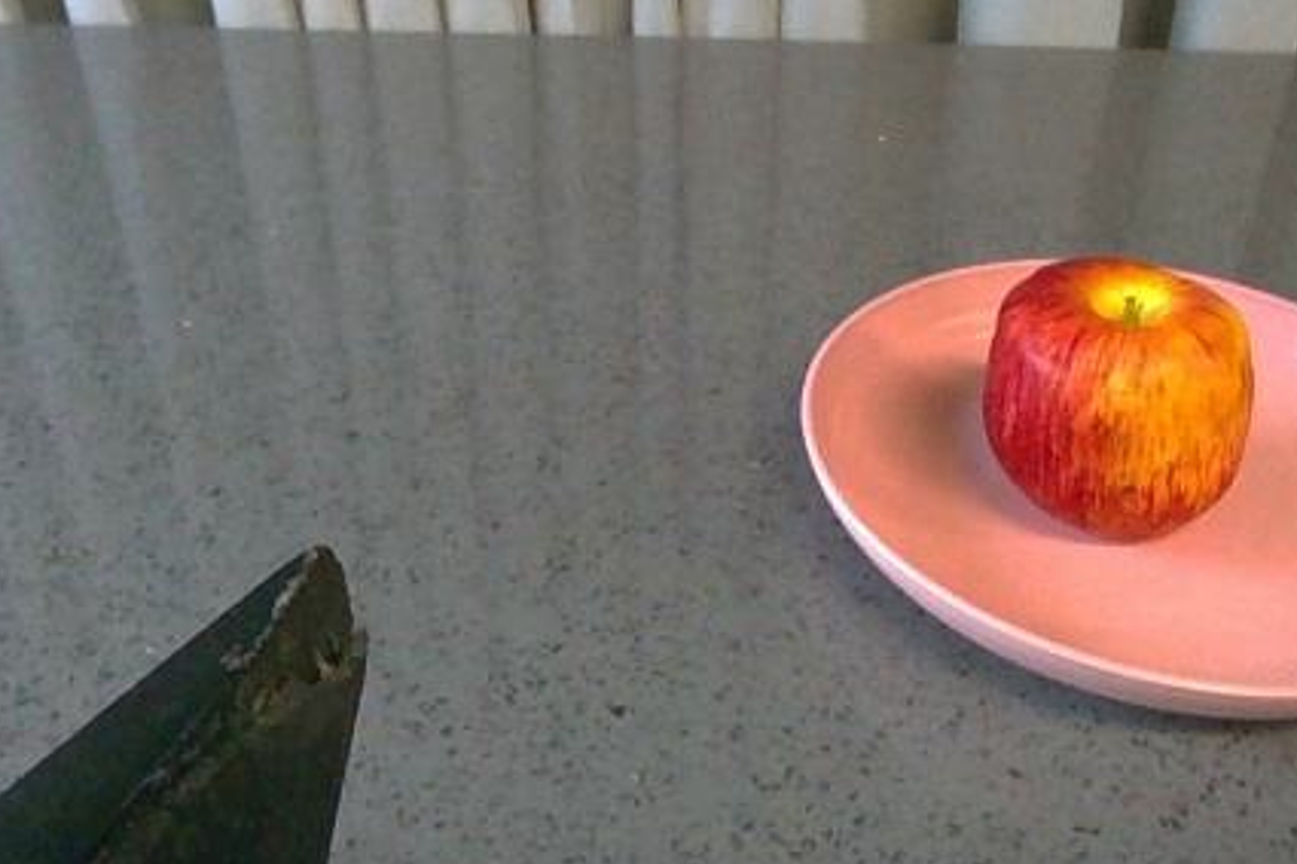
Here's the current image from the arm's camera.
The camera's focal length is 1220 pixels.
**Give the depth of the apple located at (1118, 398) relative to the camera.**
about 29.7 cm

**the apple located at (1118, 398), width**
about 6.7 cm

